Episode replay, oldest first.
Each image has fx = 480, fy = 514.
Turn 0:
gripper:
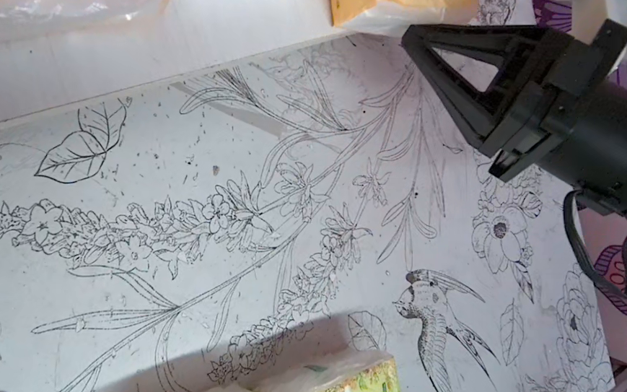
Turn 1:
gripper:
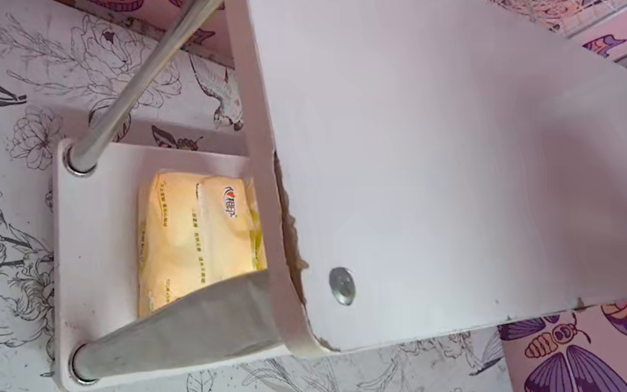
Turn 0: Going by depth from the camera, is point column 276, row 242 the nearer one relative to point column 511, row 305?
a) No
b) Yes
b

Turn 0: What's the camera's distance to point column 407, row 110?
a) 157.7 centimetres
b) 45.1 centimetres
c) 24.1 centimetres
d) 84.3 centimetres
b

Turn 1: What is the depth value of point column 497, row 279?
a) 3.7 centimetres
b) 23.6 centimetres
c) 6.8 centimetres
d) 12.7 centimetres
b

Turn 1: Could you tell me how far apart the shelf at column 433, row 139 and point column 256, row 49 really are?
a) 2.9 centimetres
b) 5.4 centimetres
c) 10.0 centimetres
c

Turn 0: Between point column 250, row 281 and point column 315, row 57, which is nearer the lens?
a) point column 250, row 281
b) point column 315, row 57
a

